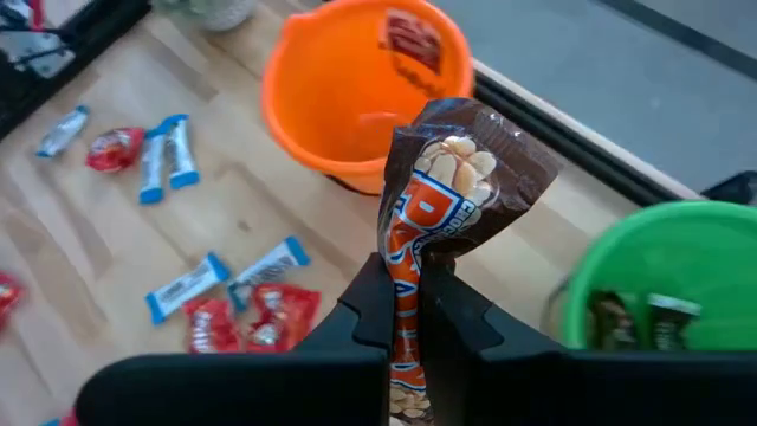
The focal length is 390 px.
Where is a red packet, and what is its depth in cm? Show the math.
Position in the image: (116, 147)
Opposite edges: (90, 150), (140, 150)
Size in the image = 140 - 90 = 50 px
Physical size ≈ 5.8 cm
Depth = focal length × physical size / size in the image = 390 × 5.8 / 50 = 45.2 cm
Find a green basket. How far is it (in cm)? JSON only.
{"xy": [677, 252], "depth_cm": 27.6}
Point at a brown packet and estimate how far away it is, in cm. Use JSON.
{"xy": [468, 172], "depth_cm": 8.9}
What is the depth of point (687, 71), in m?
1.272
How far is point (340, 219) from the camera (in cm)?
40.7
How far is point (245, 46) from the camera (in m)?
0.506
